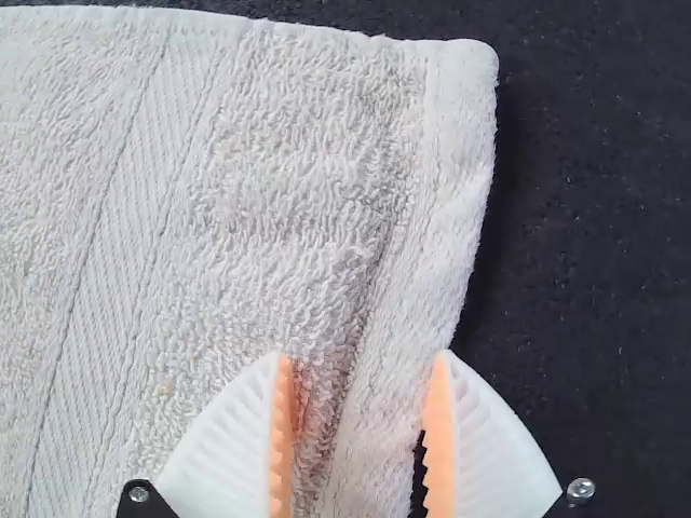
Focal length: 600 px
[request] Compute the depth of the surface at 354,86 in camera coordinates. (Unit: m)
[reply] Roughly 0.136m.
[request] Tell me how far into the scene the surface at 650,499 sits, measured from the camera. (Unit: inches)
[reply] Estimated at 4.3in.
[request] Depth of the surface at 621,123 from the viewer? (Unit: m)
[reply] It's 0.132m away.
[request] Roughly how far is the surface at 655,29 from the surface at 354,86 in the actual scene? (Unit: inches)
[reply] roughly 3.7in
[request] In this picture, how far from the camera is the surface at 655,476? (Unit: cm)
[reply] Approximately 11.0cm.
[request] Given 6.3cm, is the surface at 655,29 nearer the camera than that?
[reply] No
